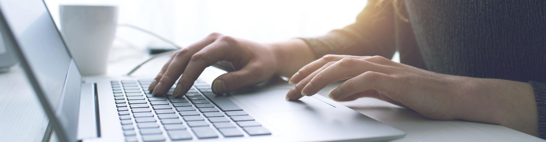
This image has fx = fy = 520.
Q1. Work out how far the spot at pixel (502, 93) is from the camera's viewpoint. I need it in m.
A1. 0.554

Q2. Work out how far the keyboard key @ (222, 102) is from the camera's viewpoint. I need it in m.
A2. 0.579

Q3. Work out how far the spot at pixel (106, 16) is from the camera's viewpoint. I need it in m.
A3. 0.871

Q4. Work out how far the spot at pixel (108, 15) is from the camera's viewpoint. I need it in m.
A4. 0.875

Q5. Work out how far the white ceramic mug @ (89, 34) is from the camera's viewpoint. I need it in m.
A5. 0.864

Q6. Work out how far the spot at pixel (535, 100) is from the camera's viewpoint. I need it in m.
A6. 0.542

